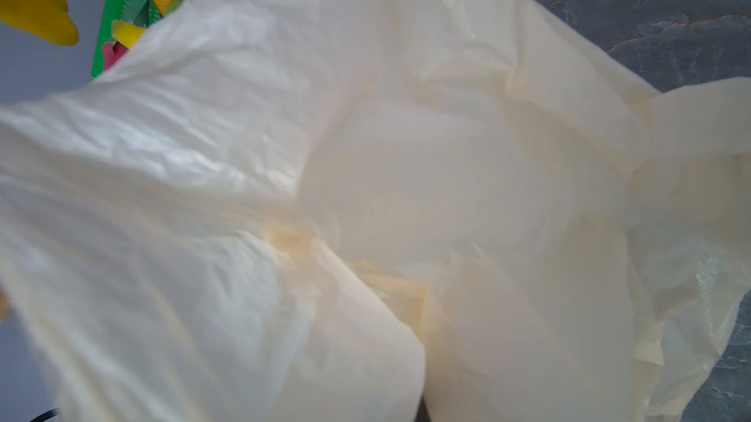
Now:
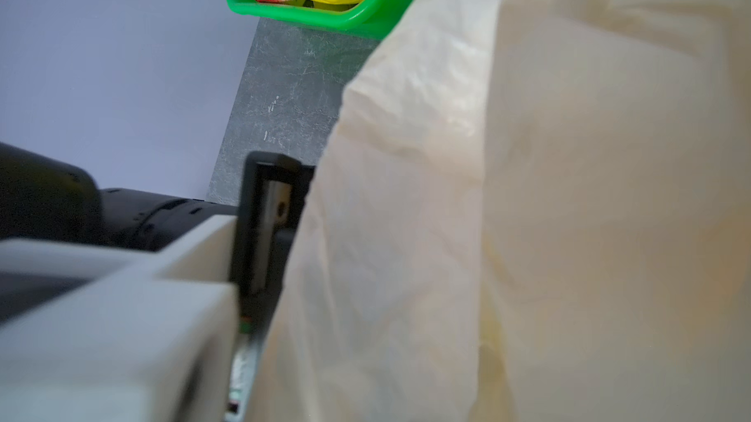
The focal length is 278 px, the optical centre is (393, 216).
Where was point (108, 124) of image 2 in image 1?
out of view
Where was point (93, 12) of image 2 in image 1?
out of view
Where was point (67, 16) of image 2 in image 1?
out of view
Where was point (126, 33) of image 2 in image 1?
out of view
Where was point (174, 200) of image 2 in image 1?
moved
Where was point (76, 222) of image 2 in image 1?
out of view
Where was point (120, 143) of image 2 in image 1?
out of view
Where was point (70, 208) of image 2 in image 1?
out of view
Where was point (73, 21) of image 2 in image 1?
out of view
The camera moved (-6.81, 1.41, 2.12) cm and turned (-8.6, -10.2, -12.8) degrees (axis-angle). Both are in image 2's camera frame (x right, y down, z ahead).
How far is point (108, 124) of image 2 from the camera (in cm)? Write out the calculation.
In image 1: out of view, so can't triangulate
Depth: about 51.5 cm
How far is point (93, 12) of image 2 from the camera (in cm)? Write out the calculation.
In image 1: out of view, so can't triangulate
Depth: about 44.6 cm
